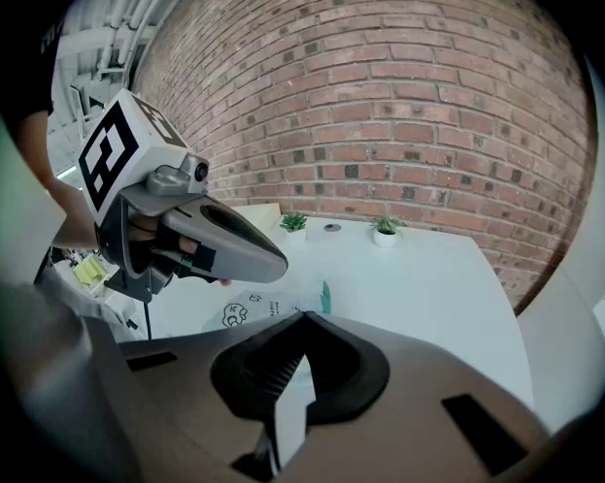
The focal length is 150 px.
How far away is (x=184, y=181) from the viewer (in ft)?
0.298

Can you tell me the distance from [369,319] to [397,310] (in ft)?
0.178

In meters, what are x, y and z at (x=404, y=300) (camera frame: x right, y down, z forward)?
(0.185, 0.108, 0.223)

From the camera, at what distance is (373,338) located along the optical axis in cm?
6.0

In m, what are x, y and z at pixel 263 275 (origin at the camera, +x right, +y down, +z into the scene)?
(-0.031, 0.028, 0.114)

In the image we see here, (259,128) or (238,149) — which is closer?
(259,128)

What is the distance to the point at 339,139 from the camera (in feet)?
1.258

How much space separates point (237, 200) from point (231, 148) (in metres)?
0.265

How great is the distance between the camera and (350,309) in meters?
0.232

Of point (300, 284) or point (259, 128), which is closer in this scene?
point (300, 284)

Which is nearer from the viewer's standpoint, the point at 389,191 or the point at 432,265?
the point at 432,265

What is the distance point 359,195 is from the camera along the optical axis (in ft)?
1.485

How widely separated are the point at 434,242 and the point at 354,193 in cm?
29.2

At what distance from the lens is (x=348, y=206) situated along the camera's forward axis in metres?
0.491

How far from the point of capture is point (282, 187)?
0.572m

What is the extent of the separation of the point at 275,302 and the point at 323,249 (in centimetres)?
21.0

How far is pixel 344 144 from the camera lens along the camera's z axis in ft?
1.272
